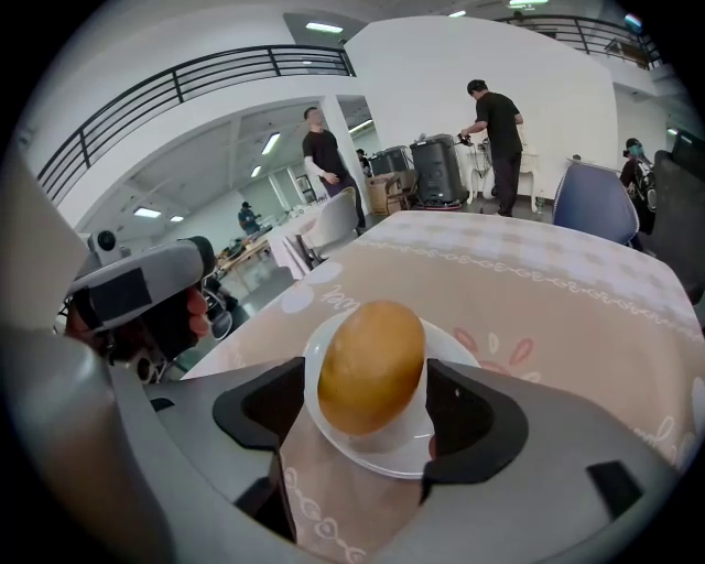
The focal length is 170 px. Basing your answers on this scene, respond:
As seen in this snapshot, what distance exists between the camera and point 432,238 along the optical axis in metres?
0.263

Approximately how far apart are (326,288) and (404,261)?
0.122 metres

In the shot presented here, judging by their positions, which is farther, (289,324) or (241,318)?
(241,318)

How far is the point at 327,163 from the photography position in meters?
1.542

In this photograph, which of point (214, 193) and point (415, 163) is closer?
point (415, 163)

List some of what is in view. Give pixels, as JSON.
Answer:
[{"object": "roll", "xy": [371, 367]}, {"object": "plate", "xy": [394, 454]}]

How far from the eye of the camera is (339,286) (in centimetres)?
23.7

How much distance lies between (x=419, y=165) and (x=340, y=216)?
5.467 ft

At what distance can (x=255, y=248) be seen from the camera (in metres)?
2.252

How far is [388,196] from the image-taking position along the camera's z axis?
6.663 ft

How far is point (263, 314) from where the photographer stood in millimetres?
242

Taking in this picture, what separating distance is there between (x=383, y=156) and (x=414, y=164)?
507mm

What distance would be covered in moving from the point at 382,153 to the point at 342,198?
1.856 m

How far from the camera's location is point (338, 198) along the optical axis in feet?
2.821

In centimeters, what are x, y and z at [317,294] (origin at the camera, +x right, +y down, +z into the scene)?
(-5.9, 2.2, 23.9)

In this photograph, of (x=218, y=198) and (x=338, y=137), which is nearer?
(x=338, y=137)

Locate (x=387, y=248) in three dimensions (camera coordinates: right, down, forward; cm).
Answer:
(5.1, -5.4, 28.3)

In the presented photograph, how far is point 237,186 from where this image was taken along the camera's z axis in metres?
3.652
